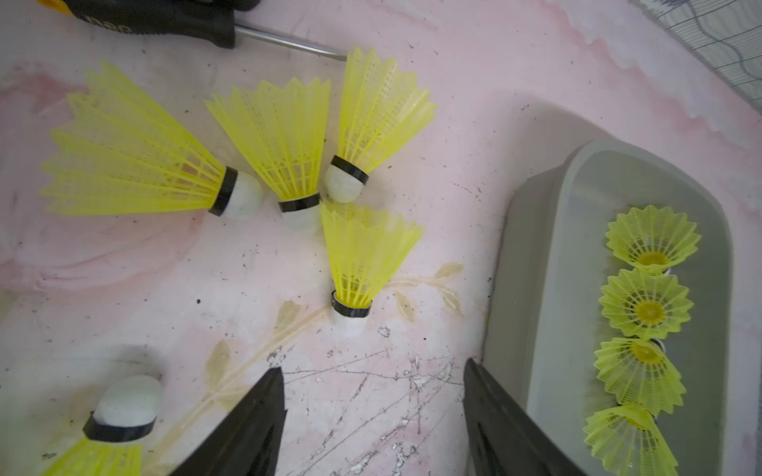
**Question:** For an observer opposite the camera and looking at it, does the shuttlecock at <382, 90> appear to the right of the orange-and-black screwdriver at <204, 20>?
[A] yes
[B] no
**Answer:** B

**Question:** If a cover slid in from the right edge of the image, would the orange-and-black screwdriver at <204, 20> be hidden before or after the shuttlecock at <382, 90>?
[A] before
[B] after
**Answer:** B

